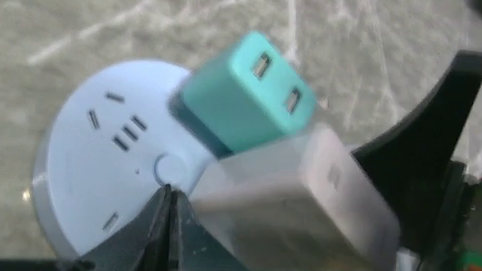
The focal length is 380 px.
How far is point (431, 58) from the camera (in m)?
0.377
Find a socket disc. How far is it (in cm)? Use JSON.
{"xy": [106, 150], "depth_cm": 14.0}
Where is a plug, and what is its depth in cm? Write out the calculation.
Pixel: (244, 100)
Opposite edges: (210, 132), (290, 65)
Size in pixels = √((290 - 210)² + (132 - 65)²) = 104 px
Actual size ≈ 4.1 cm
Depth = focal length × actual size / size in pixels = 380 × 4.1 / 104 = 15.0 cm
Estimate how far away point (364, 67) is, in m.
0.309
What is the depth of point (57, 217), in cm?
13.1
